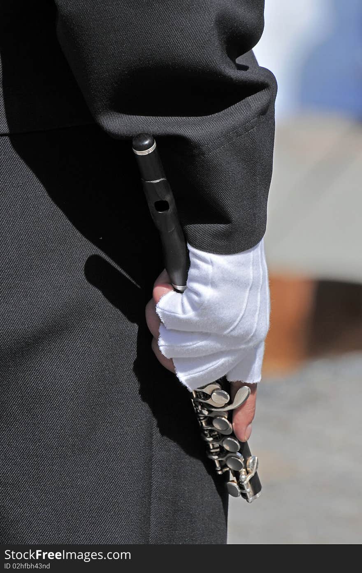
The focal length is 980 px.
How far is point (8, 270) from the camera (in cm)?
78.6
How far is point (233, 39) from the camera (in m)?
0.774
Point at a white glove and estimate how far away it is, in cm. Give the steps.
Location: (218, 318)
Opposite edges: (194, 389), (261, 240)
Apparent size = √((261 - 194)² + (389 - 240)²) = 163 px
True size ≈ 13.5 cm
Distance from the camera = focal length · true size / apparent size = 980 · 13.5 / 163 = 81.2 cm
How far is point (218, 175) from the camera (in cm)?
76.7
